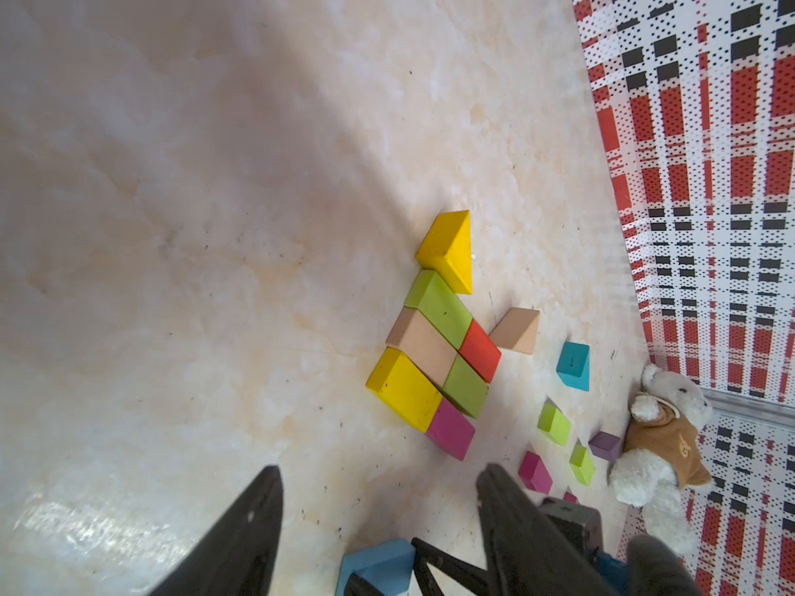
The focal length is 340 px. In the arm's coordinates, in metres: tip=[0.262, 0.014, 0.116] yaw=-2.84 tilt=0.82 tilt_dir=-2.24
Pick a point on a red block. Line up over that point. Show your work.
Red block: pixel (479, 350)
Where the gripper would land: (246, 392)
Error right in the picture ≈ 0.189 m
Error up in the picture ≈ -0.003 m
Picture right, in the arm's axes = (cos(yaw), sin(yaw)) = (cos(-2.84), sin(-2.84)) = (-0.955, -0.297)
Picture up, in the arm's axes = (-sin(yaw), cos(yaw)) = (0.297, -0.955)
Move = error right × picture right + error up × picture up = 0.189 × (-0.955, -0.297) + (-0.003) × (0.297, -0.955) = (-0.181, -0.053) m
Goal = tip + move = (0.262, 0.014) + (-0.181, -0.053) = (0.081, -0.039) m
Length of the move = √((-0.181)² + (-0.053)²) = 0.189 m
Lined up already (within 0.02 m)? 0.189 ≥ 0.02, so no
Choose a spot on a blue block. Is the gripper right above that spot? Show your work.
Blue block: pixel (383, 563)
Where the gripper would land: (246, 392)
Error right in the picture ≈ 0.086 m
Error up in the picture ≈ -0.128 m
Picture right, in the arm's axes = (cos(yaw), sin(yaw)) = (cos(-2.84), sin(-2.84)) = (-0.955, -0.297)
Picture up, in the arm's axes = (-sin(yaw), cos(yaw)) = (0.297, -0.955)
Move = error right × picture right + error up × picture up = 0.086 × (-0.955, -0.297) + (-0.128) × (0.297, -0.955) = (-0.120, 0.097) m
Goal = tip + move = (0.262, 0.014) + (-0.120, 0.097) = (0.142, 0.111) m
Length of the move = √((-0.120)² + 0.097²) = 0.154 m
Lined up (within 0.02 m)? 0.154 ≥ 0.02, so no
